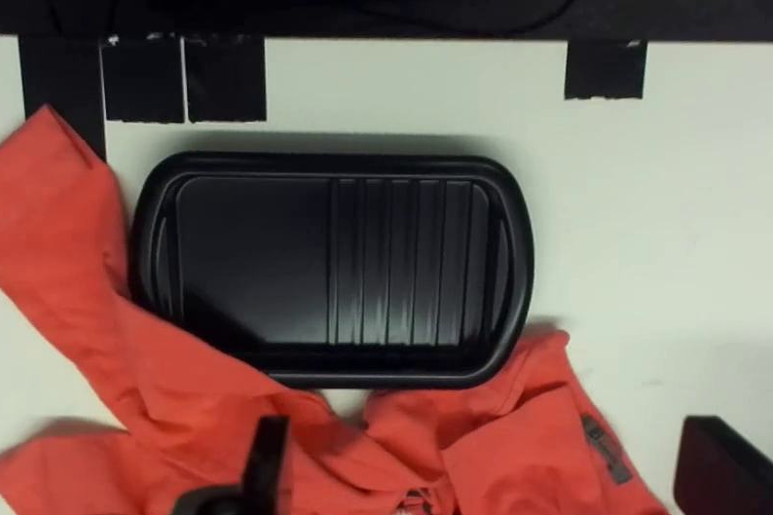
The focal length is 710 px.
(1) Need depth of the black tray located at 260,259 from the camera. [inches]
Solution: About 18.7 in.
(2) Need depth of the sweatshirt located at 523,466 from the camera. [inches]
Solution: About 20.0 in.
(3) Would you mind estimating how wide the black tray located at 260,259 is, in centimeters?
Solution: About 15.1 cm.
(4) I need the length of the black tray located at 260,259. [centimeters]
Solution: About 25.6 cm.
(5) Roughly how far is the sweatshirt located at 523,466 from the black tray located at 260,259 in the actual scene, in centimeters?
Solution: About 23.5 cm.
